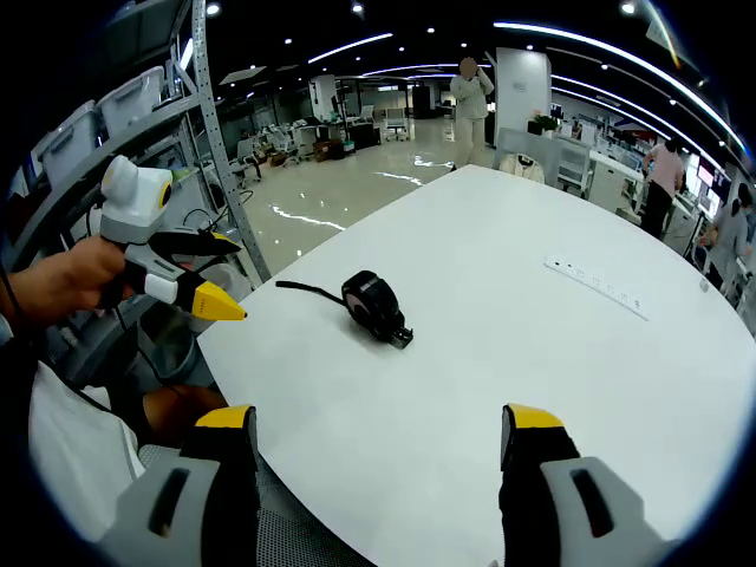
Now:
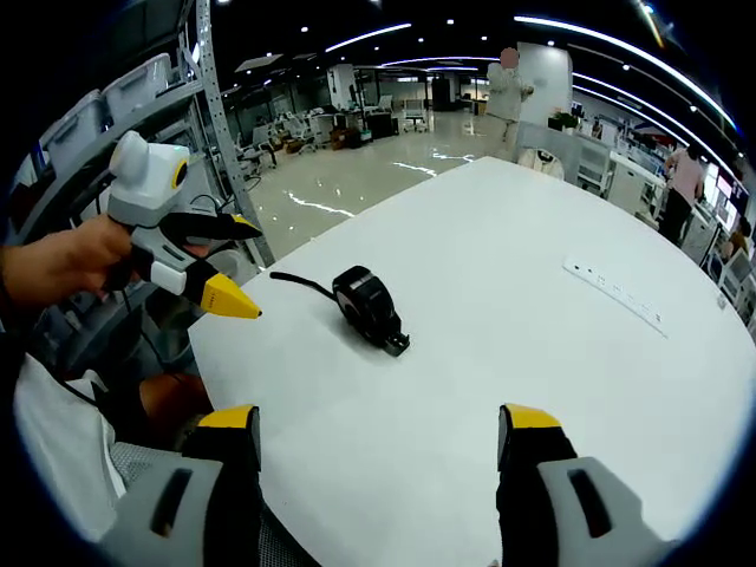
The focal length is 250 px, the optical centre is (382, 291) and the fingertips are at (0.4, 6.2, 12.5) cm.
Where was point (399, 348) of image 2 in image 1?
[404, 341]
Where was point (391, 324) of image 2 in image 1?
[397, 320]
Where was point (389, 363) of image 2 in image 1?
[395, 356]
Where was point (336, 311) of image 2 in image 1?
[343, 313]
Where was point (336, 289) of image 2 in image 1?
[345, 292]
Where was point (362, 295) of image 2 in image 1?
[371, 296]
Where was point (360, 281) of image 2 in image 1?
[369, 284]
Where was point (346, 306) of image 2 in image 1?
[356, 307]
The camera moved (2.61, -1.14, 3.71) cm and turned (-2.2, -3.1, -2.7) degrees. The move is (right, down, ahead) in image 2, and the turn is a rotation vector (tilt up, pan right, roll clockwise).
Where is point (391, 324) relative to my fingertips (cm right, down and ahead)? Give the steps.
In image 1: (397, 320)
Lens distortion: small
Corrected for the turn = (397, 320) rotated by (2.2, 3.1, 2.7) degrees = (409, 311)
Disparity in x = 409 - 391 = 18 px
Pixels from centre = 409 - 382 = 27 px
Depth = (focal length × move right - pixels from centre × move ahead) / disparity = (250 × 2.61 - 27 × 3.71) / 18 = (652.5 - 100.17) / 18 = 552.33 / 18 = 30.7 cm
Right of the camera = (x - centre x) × depth / focal length = (391 - 382) × 30.7 / 250 = 1.1 cm
Down from the camera = (y - centre y) × depth / focal length = (324 - 291) × 30.7 / 250 = 4.1 cm
From the fingertips = (right, down, depth) - fingertips = (1.1, 4.1, 30.7) - (0.4, 6.2, 12.5) = (0.7, -2.1, 18.2) cm
Between the fingers? no
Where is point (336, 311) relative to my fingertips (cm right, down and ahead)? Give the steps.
In image 1: (343, 313)
Lens distortion: small
Corrected for the turn = (343, 313) rotated by (2.2, 3.1, 2.7) degrees = (356, 302)
Disparity in x = 356 - 336 = 20 px
Pixels from centre = 356 - 382 = -26 px
Depth = (focal length × move right - pixels from centre × move ahead) / disparity = (250 × 2.61 - (-26) × 3.71) / 20 = (652.5 - (-96.46)) / 20 = 748.96 / 20 = 37.4 cm
Right of the camera ≈ -7.1 cm
Down from the camera ≈ 3.0 cm
From the fingertips = (right, down, depth) - fingertips = (-7.1, 3.0, 37.4) - (0.4, 6.2, 12.5) = (-7.5, -3.2, 24.9) cm
Between the fingers? no
